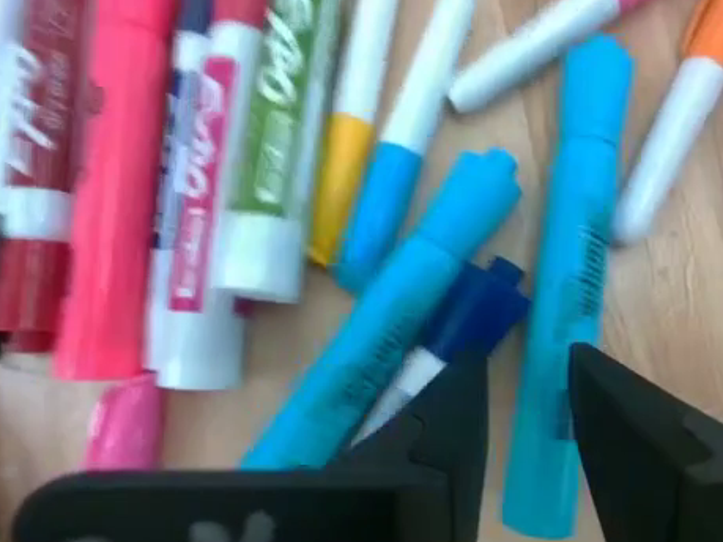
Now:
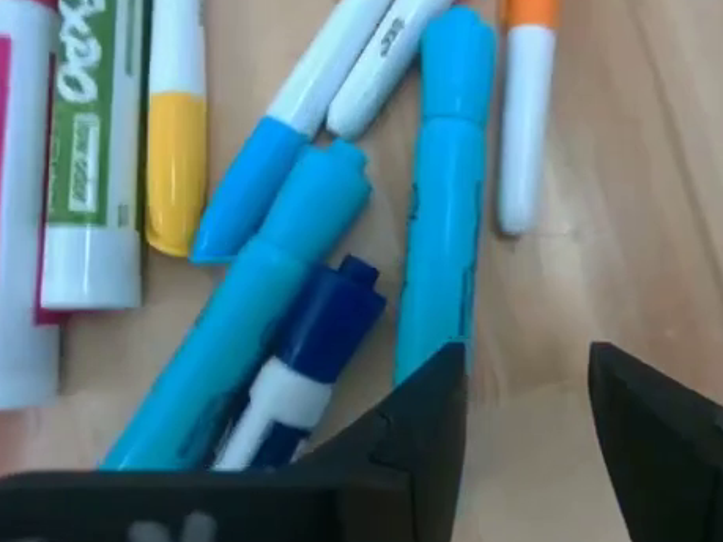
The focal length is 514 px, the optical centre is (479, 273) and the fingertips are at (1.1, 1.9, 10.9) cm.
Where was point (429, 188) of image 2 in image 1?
[562, 203]
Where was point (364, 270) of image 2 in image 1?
[510, 270]
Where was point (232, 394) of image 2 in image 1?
[377, 383]
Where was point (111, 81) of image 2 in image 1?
[306, 85]
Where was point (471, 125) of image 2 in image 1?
[607, 145]
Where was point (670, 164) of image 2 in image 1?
out of view
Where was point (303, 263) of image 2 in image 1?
[457, 261]
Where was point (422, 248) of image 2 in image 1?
[552, 259]
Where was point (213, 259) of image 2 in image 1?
[357, 268]
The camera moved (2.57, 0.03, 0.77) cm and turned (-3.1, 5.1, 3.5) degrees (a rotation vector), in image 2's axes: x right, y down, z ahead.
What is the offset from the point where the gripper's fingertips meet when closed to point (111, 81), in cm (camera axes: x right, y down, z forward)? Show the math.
Match in image 1: (306, 85)
Lens distortion: small
Corrected for the turn = (306, 85) rotated by (3.1, -5.1, -3.5) degrees = (236, 58)
Parallax in x = 236 − 111 = 125 px
Pixels from centre = 236 − 479 = -243 px
Depth = (focal length × move right − pixels from centre × move ahead) / parallax = (514 × 2.57 − (-243) × 0.77) / 125 = (1320.98 − (-187.11)) / 125 = 1508.09 / 125 = 12.1 cm
Right of the camera ≈ -8.8 cm
Down from the camera ≈ -4.6 cm
From the fingertips = (right, down, depth) − fingertips = (-8.8, -4.6, 12.1) − (1.1, 1.9, 10.9) = (-9.9, -6.5, 1.2) cm
Would closing now pinch that exact spot? no
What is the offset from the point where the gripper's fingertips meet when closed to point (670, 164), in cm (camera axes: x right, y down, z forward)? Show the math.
Match in image 1: out of view, so can't triangulate
Estimated depth ≈ 13.7 cm
Right of the camera = (x − centre x) × depth / focal length = (670 − 479) × 13.7 / 514 = 5.1 cm
Down from the camera = (y − centre y) × depth / focal length = (164 − 273) × 13.7 / 514 = -2.9 cm
From the fingertips = (right, down, depth) − fingertips = (5.1, -2.9, 13.7) − (1.1, 1.9, 10.9) = (4.0, -4.8, 2.8) cm
Would closing now pinch that exact spot? no
